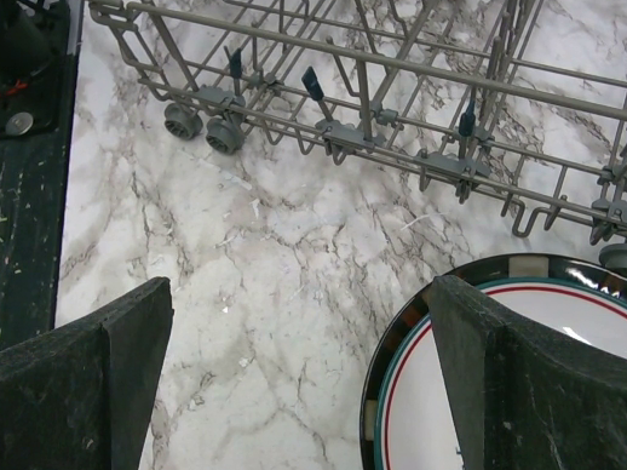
> Can you see if the black-rimmed plate at (418, 419) is left of the fingertips? (Y/N)
N
